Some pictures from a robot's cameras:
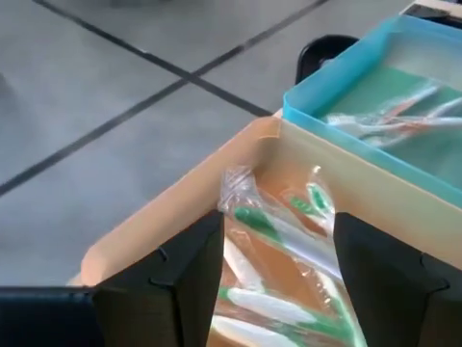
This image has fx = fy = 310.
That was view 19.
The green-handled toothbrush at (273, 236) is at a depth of 9.7 in.
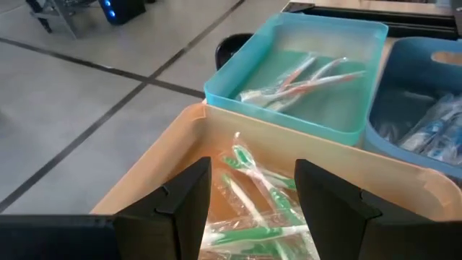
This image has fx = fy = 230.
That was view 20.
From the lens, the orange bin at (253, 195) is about 9.7 in away.
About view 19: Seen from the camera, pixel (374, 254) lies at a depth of 2.9 in.
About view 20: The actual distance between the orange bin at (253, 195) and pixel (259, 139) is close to 2.4 in.
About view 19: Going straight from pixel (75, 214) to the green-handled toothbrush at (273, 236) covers 51.5 in.
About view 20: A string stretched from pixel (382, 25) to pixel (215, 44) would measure 84.8 in.
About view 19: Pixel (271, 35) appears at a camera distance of 95.8 in.
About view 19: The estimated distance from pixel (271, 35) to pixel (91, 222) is 75.7 in.
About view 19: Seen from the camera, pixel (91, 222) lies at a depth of 52.0 in.
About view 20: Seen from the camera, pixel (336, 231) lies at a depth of 2.8 in.
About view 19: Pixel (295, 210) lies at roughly 10.6 in from the camera.
